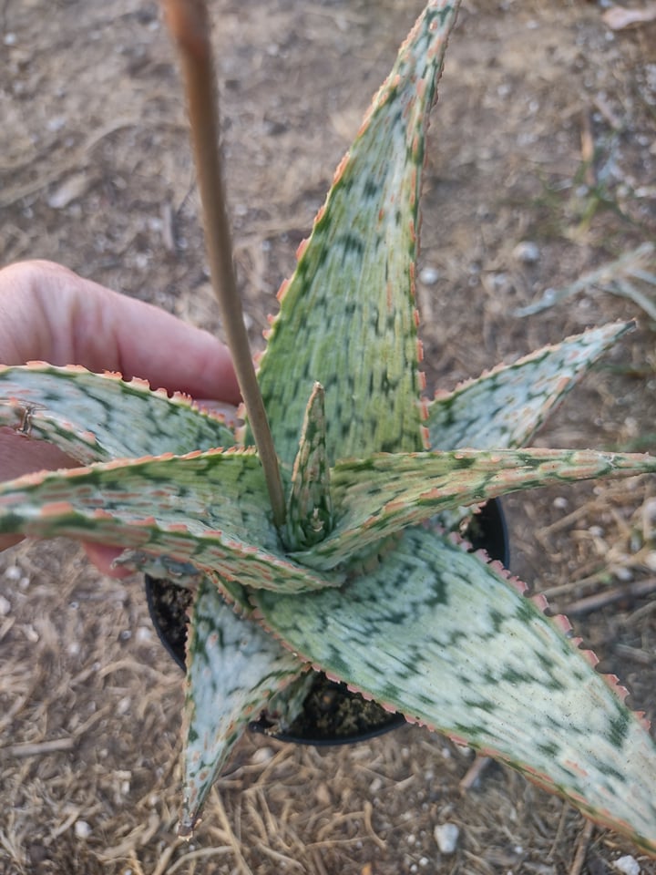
[INFO] spatial distance the black plastic pot at column 323, row 695 to the variegated aloe leaf at column 223, row 690: 6.2 centimeters.
[INFO] range to the spot at column 397, row 476: 23.4 centimeters.
[INFO] the variegated aloe leaf at column 223, row 690 camera distance: 24.4 centimeters.
[INFO] the black plastic pot observed depth: 30.1 centimeters.
[INFO] measured depth of the spot at column 351, row 198: 24.4 centimeters.
[INFO] Distance (the spot at column 493, row 684, the spot at column 282, row 331): 8.8 centimeters.
